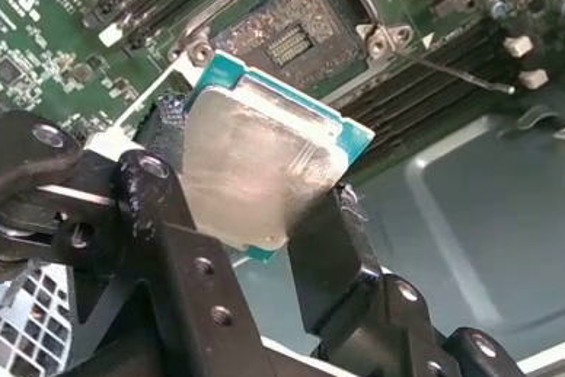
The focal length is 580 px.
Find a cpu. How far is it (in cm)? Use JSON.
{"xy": [261, 168], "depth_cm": 14.5}
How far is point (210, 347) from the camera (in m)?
0.07
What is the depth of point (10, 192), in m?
0.09
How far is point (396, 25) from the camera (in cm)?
27.2
